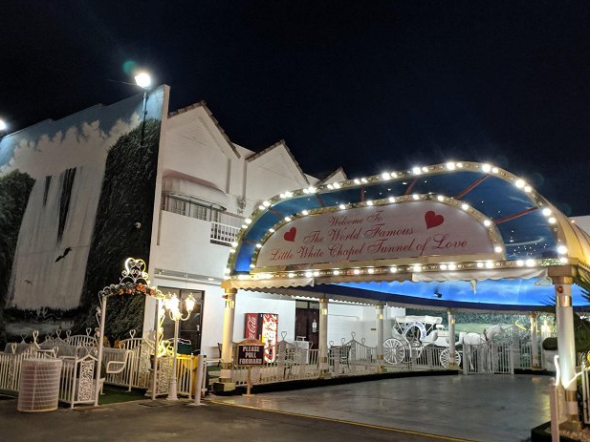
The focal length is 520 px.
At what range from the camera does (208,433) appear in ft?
26.2

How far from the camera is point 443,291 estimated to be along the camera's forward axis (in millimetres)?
19991

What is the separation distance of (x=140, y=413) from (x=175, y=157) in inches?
471

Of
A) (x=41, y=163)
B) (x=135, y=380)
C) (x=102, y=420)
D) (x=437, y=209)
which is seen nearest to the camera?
(x=102, y=420)

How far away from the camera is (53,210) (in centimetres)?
2221

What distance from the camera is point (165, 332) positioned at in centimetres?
1846

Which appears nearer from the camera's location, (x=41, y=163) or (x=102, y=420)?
(x=102, y=420)

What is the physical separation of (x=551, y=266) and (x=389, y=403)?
5.14 metres

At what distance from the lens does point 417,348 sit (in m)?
21.6

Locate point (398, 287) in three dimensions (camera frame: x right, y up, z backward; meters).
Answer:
(3.53, -2.28, -17.61)

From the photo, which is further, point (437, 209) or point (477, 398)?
point (477, 398)

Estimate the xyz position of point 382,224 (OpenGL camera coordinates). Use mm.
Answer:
(1910, -84, -11221)

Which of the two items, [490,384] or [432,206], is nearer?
[432,206]

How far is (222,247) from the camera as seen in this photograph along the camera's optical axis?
2047 cm

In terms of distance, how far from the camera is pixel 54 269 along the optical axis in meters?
21.0

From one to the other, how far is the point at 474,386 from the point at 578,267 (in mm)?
8482

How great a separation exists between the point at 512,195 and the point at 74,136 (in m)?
18.7

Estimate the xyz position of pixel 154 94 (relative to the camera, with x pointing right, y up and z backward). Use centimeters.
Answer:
(-505, 458, -1888)

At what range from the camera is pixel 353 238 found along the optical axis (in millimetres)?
11647

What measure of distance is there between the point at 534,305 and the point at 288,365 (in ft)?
38.4

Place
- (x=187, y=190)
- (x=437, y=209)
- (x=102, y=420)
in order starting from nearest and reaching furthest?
(x=102, y=420)
(x=437, y=209)
(x=187, y=190)

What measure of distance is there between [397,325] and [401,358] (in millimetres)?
6573

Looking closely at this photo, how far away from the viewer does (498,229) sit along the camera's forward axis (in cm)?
964
